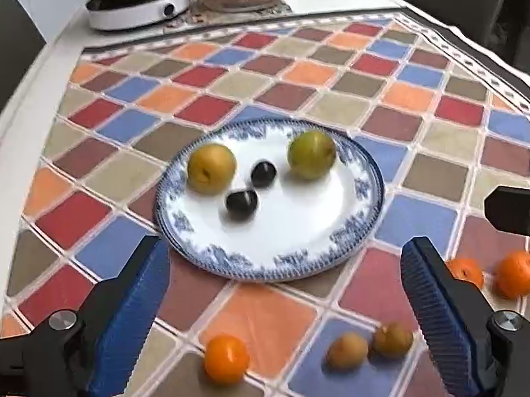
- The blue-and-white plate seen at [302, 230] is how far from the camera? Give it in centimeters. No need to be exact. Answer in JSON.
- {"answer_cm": 34}
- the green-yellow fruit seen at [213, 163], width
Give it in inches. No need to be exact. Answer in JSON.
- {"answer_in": 2}
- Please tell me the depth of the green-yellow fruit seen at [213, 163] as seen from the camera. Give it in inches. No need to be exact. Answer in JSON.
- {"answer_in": 14}
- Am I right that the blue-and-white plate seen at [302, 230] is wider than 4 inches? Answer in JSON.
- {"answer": true}
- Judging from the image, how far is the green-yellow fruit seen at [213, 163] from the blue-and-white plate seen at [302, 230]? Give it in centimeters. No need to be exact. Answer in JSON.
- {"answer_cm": 10}
